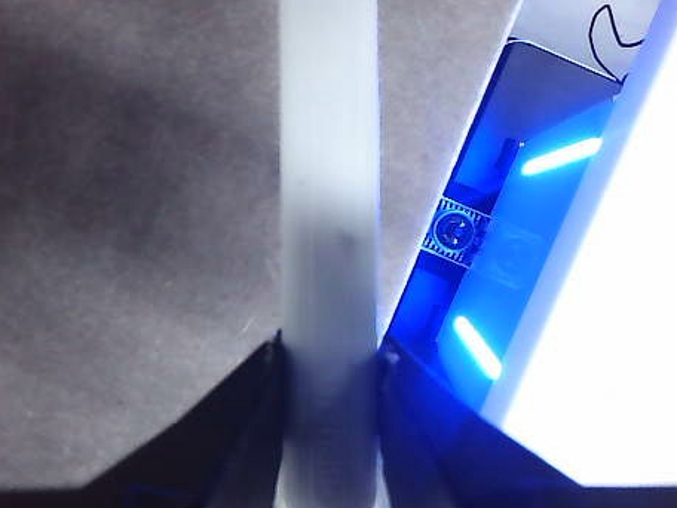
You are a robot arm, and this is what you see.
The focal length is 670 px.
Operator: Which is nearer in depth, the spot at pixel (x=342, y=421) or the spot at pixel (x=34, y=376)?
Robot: the spot at pixel (x=342, y=421)
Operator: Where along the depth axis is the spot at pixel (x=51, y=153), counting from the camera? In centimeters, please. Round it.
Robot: 22 centimeters
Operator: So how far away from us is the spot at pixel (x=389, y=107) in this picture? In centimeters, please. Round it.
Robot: 23 centimeters
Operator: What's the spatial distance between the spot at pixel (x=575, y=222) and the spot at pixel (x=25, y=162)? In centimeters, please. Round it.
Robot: 19 centimeters
